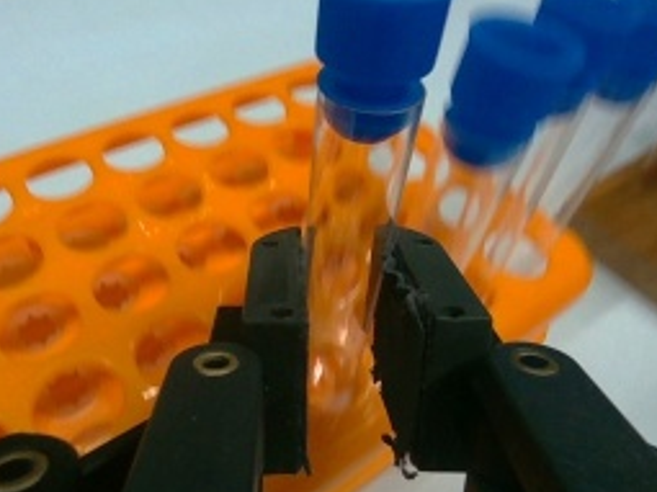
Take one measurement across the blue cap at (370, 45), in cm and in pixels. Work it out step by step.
Real size ≈ 1.2 cm
Endpoints: (318, 42), (436, 50)
Size in pixels = √((436 - 318)² + (50 - 42)²) = 118 px
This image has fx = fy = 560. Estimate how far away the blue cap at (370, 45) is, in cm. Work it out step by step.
Depth = focal length · real size / size in pixels = 560 · 1.2 / 118 = 5.7 cm
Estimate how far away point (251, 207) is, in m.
0.155
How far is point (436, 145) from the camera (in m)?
0.180
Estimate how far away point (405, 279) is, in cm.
8.6
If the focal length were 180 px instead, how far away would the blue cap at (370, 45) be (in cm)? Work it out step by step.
Depth = focal length · real size / size in pixels = 180 · 1.2 / 118 = 1.8 cm
